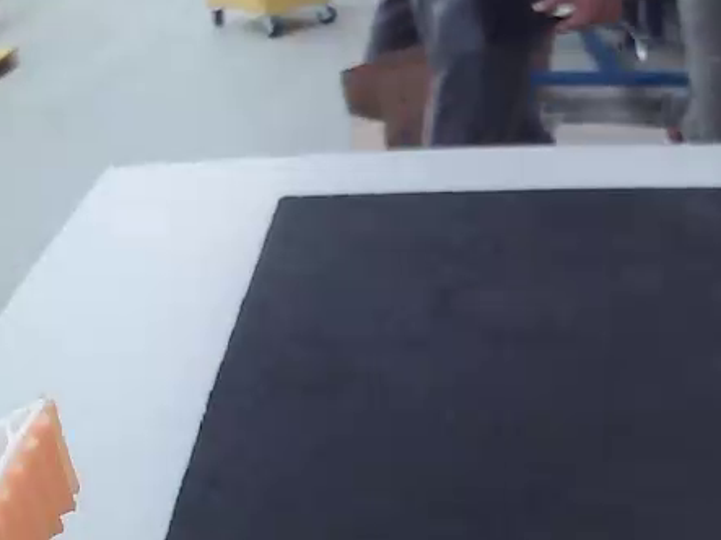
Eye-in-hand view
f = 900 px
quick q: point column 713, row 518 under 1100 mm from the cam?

Yep

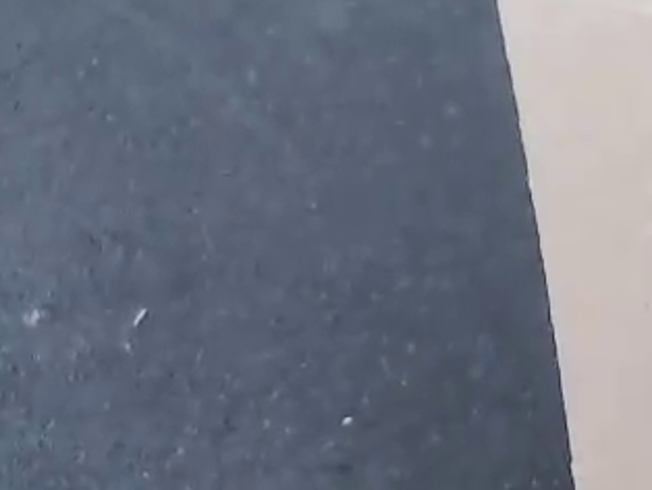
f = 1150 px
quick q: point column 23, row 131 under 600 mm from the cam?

Yep

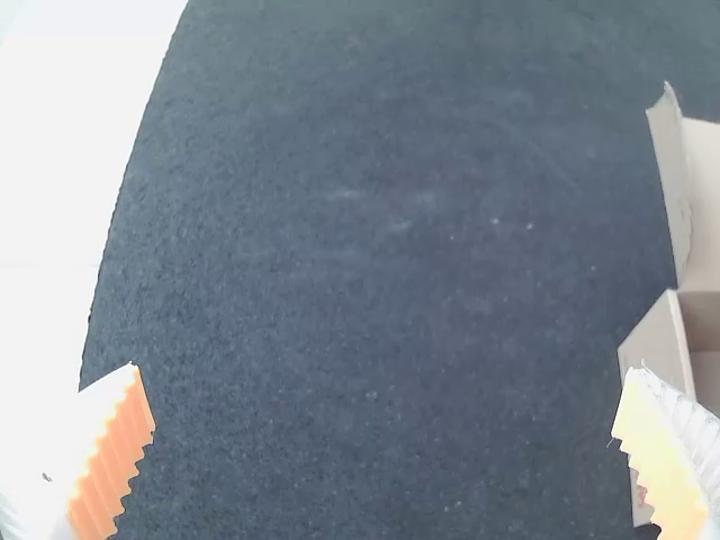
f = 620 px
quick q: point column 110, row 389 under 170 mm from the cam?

Yep

